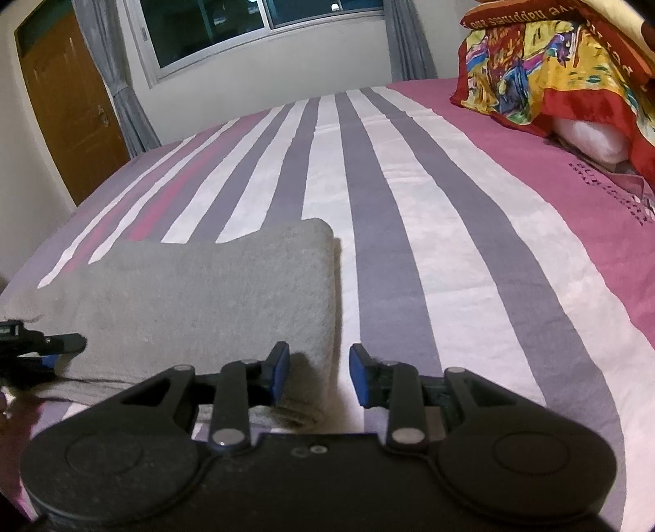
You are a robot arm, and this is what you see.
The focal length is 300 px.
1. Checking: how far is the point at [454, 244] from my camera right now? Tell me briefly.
It's about 22.7 cm away.
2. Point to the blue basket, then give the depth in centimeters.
I can't tell, because I don't see any blue basket.
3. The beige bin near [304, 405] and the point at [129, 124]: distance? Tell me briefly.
I can't spot any beige bin.
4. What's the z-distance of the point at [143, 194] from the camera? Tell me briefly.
57.6 cm or so.
